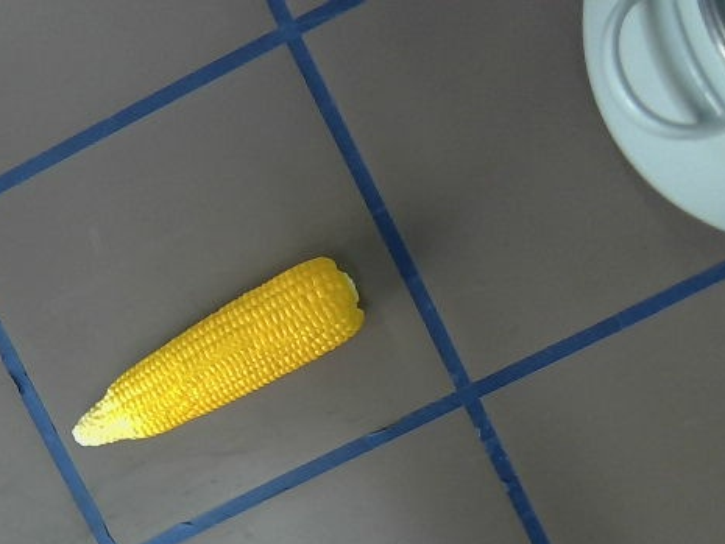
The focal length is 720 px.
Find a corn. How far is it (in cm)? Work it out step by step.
Pixel: (304, 312)
Endpoints: (75, 440), (353, 285)
Span in the image = √((353 − 75)² + (440 − 285)²) = 318 px
Physical span ≈ 18.7 cm
Depth = focal length × physical span / span in the image = 720 × 18.7 / 318 = 42.3 cm
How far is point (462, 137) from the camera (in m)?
0.42
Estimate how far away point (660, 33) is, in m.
0.31
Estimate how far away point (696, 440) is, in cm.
42.8
